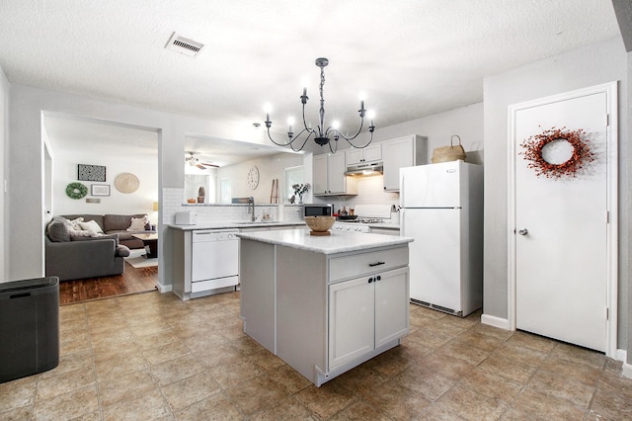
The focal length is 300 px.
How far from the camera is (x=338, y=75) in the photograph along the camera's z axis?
2910 mm

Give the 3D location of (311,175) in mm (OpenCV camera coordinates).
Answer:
(-81, -640, 5496)

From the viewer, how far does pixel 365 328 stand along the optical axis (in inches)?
79.7

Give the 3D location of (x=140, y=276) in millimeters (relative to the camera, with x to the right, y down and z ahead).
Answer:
(-2837, 1063, 4875)

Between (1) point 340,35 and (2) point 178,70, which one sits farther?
(2) point 178,70

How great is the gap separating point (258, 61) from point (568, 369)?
3335 mm

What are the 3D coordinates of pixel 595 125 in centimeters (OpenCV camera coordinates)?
(216, -66, 233)

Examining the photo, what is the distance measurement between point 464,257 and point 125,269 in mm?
5459

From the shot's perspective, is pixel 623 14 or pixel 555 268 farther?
pixel 555 268

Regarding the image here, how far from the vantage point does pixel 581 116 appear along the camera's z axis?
7.86 ft

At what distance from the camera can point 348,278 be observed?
1.91 meters

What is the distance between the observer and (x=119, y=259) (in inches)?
196

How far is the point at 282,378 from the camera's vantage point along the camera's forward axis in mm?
1969

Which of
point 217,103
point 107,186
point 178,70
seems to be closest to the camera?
point 178,70

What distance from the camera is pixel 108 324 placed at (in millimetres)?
2881

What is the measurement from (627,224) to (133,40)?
3773 mm

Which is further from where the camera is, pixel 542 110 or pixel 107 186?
pixel 107 186

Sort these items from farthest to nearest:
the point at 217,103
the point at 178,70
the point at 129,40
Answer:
1. the point at 217,103
2. the point at 178,70
3. the point at 129,40

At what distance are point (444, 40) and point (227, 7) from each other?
1.60 m

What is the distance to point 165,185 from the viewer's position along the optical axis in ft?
13.1

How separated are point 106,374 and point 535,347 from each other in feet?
10.5

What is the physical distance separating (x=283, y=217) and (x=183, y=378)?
11.2 ft

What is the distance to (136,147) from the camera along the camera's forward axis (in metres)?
6.66
